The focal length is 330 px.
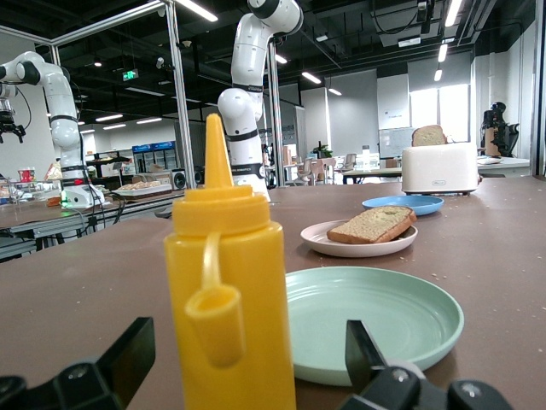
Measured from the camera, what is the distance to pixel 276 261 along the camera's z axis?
12.5cm

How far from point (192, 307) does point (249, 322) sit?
22 millimetres

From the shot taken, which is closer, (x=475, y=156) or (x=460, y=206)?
(x=460, y=206)

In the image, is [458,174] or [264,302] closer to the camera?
[264,302]

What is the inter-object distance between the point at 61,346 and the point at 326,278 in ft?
0.925

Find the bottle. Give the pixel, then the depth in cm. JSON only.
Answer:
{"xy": [228, 299], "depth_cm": 10.9}

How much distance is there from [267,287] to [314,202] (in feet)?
3.305

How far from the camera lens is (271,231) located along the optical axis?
123 mm

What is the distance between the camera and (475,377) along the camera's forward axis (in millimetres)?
228

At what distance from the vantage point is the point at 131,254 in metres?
0.639

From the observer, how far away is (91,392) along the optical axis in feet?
0.312

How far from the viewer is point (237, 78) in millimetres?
1123

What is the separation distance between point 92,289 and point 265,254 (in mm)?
443

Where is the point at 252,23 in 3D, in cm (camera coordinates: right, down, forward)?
(-7.4, -59.4, 106.6)

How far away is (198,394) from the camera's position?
0.400 ft

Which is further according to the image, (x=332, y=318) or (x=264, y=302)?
(x=332, y=318)

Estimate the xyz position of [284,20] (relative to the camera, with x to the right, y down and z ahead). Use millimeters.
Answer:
(28, -588, 1040)

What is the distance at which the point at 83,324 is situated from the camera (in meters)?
0.362
